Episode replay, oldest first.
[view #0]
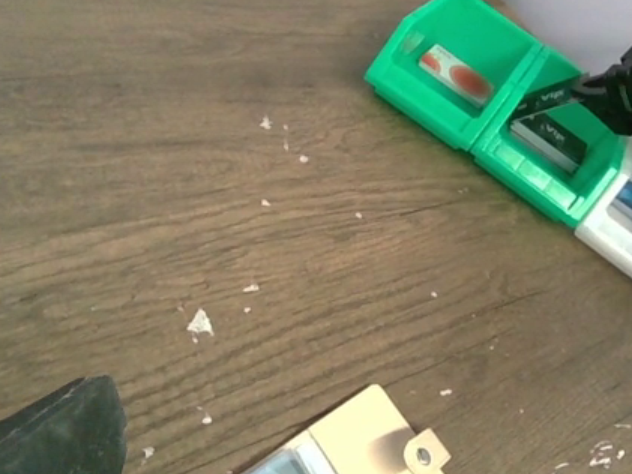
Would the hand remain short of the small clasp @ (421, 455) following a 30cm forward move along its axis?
No.

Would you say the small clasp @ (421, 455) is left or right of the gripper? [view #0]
Right!

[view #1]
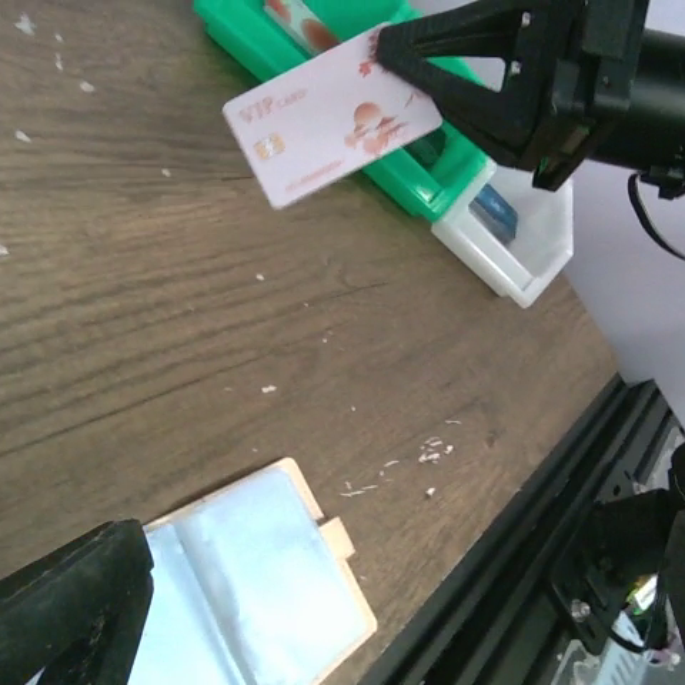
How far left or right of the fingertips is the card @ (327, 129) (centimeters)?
3.5cm left or so.

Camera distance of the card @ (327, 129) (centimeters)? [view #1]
24.5cm, roughly.

